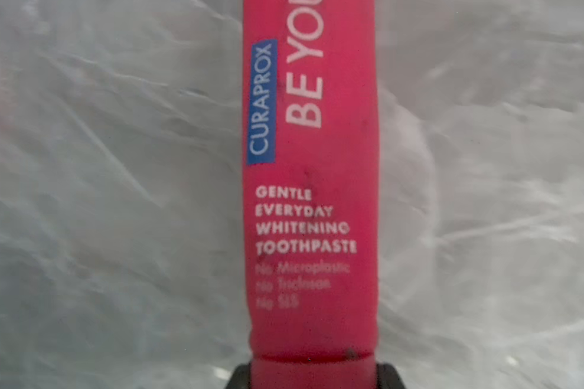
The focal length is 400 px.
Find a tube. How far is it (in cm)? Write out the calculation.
Position in the image: (311, 127)
Edges: (244, 197), (377, 197)
Apparent size = 377 - 244 = 133 px
True size: about 3.0 cm
Distance from the camera = focal length * true size / apparent size = 400 * 3.0 / 133 = 9.0 cm
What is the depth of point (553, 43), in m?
0.164
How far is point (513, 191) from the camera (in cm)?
15.5
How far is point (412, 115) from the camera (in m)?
0.162
